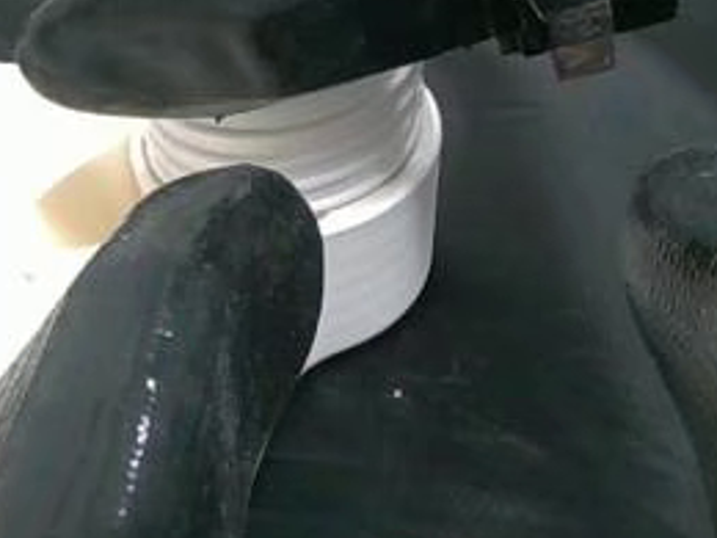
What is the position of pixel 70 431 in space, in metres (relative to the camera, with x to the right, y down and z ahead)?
(-0.016, 0.009, 0.063)

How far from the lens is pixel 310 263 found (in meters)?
0.101

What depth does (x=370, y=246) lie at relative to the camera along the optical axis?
0.585ft

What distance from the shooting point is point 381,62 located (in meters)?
0.135

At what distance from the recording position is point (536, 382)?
0.195 m

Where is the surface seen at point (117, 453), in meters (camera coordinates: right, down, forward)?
(-0.013, 0.010, 0.062)

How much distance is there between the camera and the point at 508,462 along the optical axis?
0.185m

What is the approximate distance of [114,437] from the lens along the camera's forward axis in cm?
6.3

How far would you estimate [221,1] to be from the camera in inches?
4.99

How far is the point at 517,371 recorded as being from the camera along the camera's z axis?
7.74 inches

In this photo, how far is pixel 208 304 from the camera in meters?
0.074

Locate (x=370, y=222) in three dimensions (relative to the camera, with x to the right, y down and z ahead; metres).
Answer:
(0.002, -0.008, 0.175)
